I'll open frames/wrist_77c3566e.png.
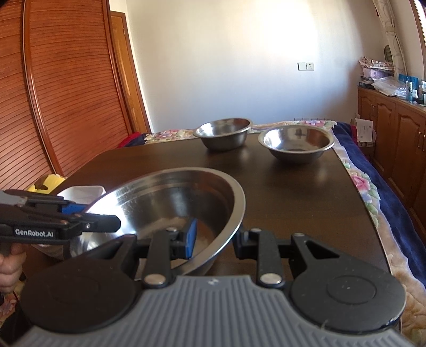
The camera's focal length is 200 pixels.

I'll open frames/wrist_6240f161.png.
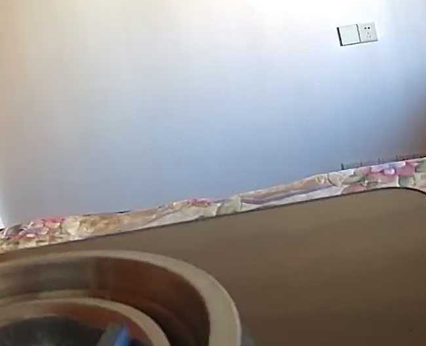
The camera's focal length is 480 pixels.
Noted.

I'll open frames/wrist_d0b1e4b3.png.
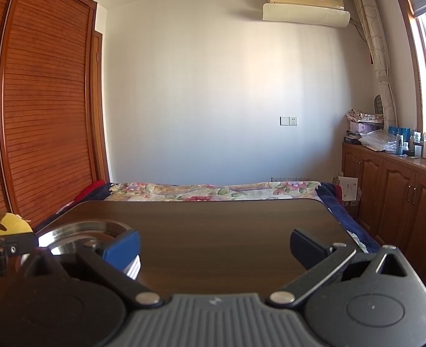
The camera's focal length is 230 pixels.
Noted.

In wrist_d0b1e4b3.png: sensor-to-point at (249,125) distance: 2.155 meters
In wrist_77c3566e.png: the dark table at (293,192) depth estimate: 0.245 meters
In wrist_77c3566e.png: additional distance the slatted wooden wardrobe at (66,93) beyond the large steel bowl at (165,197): 0.626 meters
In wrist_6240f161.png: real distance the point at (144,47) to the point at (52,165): 0.738 meters
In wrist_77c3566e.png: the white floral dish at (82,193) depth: 0.299 meters
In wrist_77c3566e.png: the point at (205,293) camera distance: 0.052 meters
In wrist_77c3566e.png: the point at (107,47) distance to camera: 1.046 meters
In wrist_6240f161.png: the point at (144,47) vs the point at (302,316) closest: the point at (302,316)
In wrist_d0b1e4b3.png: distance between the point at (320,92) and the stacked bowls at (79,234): 2.297 meters
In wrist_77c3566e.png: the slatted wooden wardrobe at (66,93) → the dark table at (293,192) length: 1.211 meters
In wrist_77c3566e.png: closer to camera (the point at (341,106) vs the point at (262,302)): the point at (262,302)
